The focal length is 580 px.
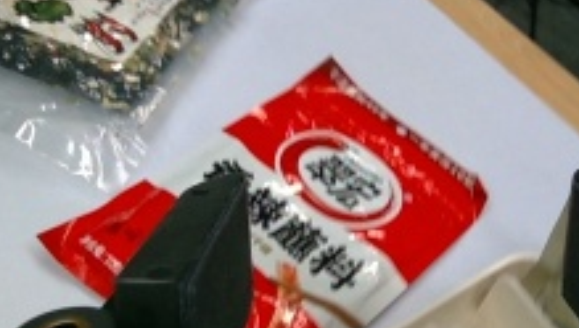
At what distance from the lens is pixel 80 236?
1.019 ft

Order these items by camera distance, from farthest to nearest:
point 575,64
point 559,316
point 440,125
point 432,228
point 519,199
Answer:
1. point 575,64
2. point 440,125
3. point 519,199
4. point 432,228
5. point 559,316

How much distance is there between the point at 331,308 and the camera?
0.289 metres

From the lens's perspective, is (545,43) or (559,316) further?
(545,43)

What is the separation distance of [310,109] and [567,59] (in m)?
1.402

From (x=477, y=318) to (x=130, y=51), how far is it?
276mm

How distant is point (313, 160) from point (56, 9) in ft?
0.675

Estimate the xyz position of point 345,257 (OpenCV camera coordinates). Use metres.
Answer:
(0.031, 0.052, 0.314)

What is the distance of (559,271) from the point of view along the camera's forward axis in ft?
0.819

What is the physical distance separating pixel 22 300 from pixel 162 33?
199mm

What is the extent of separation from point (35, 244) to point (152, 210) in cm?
6.2

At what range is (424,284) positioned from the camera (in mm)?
322

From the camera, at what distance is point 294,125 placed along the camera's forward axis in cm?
38.3

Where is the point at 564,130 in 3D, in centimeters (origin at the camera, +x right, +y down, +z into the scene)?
(20.6, -2.5, 41.0)

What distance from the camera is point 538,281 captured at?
0.261 metres

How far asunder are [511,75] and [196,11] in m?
0.247

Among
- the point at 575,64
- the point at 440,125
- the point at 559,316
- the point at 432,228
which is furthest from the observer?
the point at 575,64

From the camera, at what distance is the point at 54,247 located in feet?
1.008

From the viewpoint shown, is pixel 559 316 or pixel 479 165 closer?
pixel 559 316

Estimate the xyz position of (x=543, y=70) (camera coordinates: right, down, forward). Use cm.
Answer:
(22.3, -8.3, 48.3)

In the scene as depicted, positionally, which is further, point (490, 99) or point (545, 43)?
point (545, 43)

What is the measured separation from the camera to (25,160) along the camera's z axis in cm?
35.1

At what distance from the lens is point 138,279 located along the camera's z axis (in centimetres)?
6.8
